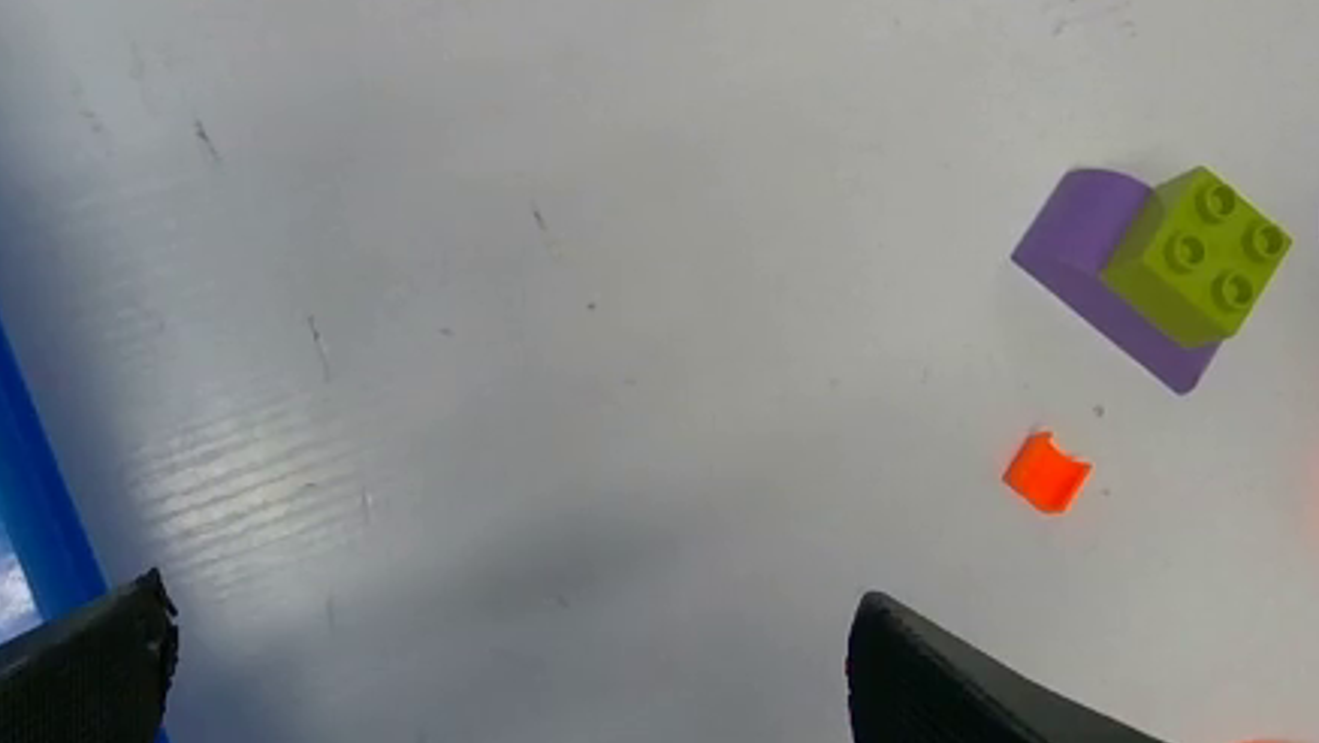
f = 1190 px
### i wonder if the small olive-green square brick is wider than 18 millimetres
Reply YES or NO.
YES

